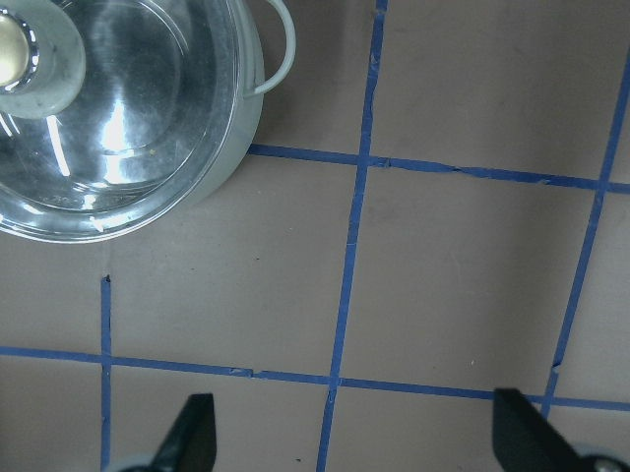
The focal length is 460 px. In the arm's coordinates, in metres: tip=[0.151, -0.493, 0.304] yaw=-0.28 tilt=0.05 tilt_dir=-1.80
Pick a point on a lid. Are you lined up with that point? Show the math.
Lid: pixel (129, 129)
Going straight down, the gripper lands at: (328, 245)
Offset right in the picture ≈ -0.166 m
Offset up in the picture ≈ 0.115 m
Picture right, in the arm's axes = (cos(yaw), sin(yaw)) = (cos(-0.28), sin(-0.28)) = (0.961, -0.276)
Picture up, in the arm's axes = (-sin(yaw), cos(yaw)) = (0.276, 0.961)
Move = offset right × picture right + offset up × picture up = -0.166 × (0.961, -0.276) + 0.115 × (0.276, 0.961) = (-0.128, 0.156) m
Goal = tip + move = (0.151, -0.493) + (-0.128, 0.156) = (0.023, -0.337) m
Distance to move = √((-0.128)² + 0.156²) = 0.202 m
Lined up (within 0.02 m)? 0.202 ≥ 0.02, so no
